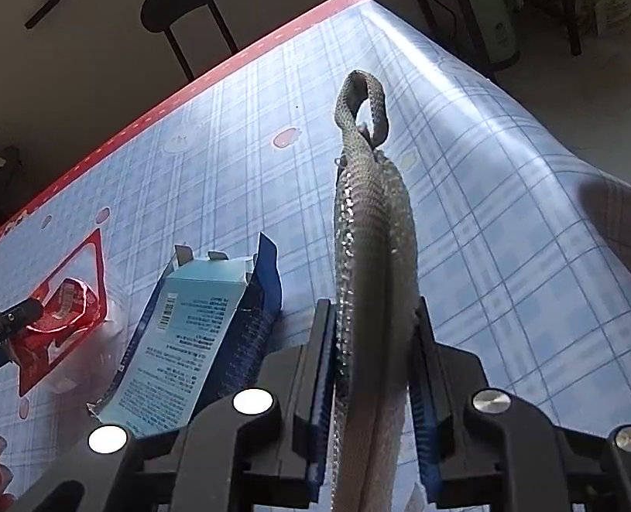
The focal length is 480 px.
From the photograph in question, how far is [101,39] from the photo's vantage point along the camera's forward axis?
121.4 centimetres

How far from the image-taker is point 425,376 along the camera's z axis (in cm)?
8.6

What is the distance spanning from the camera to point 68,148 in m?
1.431

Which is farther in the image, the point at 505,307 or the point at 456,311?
the point at 456,311

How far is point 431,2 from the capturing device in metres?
1.331

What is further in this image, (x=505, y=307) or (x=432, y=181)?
(x=432, y=181)

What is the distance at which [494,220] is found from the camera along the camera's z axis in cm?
24.2

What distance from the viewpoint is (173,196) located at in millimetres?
476

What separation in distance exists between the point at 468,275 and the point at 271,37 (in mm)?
454

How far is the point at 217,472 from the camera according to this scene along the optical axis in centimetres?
6.4

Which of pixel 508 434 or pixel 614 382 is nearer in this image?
pixel 508 434

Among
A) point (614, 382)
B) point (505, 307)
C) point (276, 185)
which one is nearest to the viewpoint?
point (614, 382)

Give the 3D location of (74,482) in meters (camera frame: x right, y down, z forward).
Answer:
(-0.037, 0.035, 0.059)

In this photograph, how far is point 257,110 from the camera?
47.8 cm

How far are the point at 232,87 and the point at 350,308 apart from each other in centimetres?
50.6

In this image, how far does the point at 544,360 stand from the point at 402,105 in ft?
0.733

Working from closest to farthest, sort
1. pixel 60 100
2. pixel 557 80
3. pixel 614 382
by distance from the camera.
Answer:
pixel 614 382
pixel 557 80
pixel 60 100

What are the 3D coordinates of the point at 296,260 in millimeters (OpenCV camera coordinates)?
(-14, 3, 340)

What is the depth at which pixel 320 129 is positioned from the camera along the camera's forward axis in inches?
15.97

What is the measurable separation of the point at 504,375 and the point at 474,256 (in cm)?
6.9

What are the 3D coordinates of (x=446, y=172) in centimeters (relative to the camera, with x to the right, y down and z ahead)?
(8.1, -5.1, 28.3)

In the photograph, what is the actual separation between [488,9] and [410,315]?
1381 mm

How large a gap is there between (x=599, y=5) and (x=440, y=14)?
518mm
